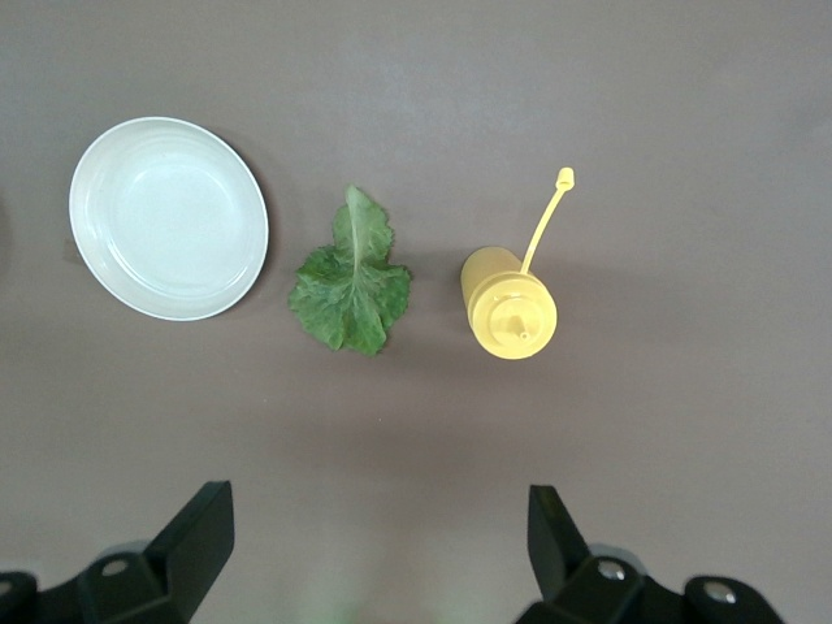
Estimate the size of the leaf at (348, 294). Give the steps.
True span: about 14.0 cm
Opposite edges: (320, 340), (389, 228)
Apparent span = sqrt((389 - 320)^2 + (340 - 228)^2) = 132 px
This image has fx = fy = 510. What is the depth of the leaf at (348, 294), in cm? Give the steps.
Depth = focal length * true span / apparent span = 510 * 14.0 / 132 = 54.1 cm
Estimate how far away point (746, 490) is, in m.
0.579
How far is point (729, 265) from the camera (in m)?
0.512
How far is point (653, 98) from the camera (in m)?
0.473
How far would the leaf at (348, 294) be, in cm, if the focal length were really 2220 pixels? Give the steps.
Depth = focal length * true span / apparent span = 2220 * 14.0 / 132 = 235.5 cm
